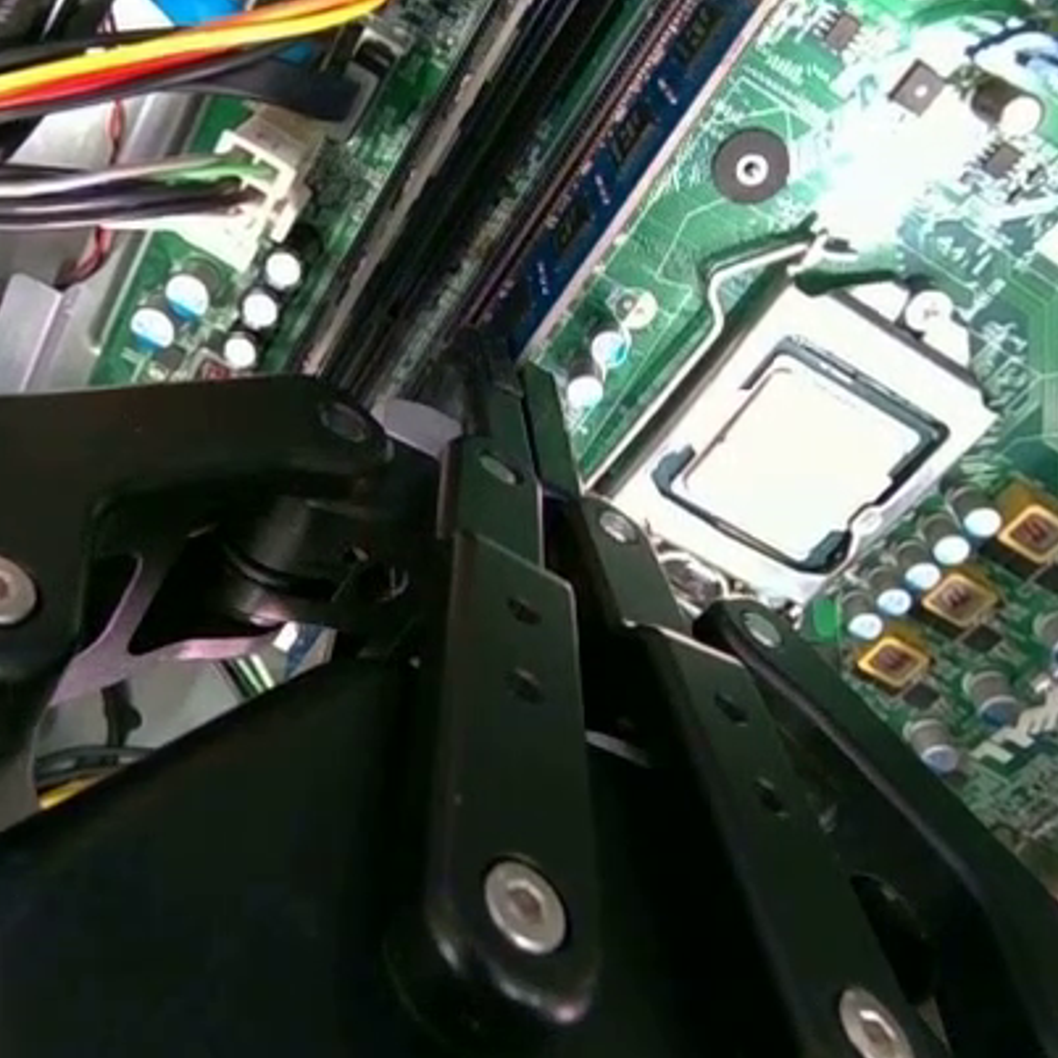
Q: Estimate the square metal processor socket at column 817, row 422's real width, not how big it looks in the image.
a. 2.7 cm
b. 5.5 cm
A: b. 5.5 cm
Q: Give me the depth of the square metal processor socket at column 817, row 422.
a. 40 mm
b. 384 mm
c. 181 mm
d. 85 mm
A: c. 181 mm
